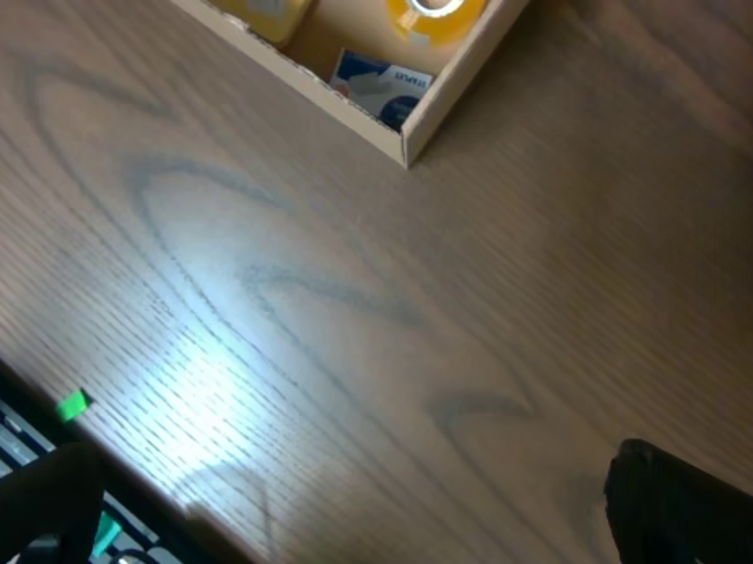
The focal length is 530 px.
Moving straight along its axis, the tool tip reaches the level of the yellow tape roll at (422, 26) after 241 mm.
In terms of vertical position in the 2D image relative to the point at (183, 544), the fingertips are further up.
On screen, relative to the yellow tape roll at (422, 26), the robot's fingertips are lower.
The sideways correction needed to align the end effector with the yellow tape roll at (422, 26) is 39 mm to the right.
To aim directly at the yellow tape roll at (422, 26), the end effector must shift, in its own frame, up.
